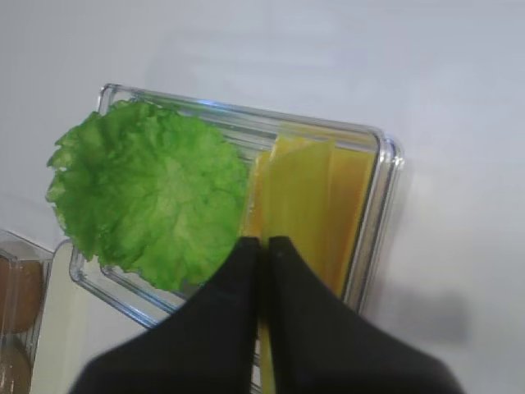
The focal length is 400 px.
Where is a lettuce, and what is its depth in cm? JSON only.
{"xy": [146, 190], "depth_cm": 27.9}
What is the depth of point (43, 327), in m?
0.37
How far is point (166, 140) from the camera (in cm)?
27.9
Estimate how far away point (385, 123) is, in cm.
23.4
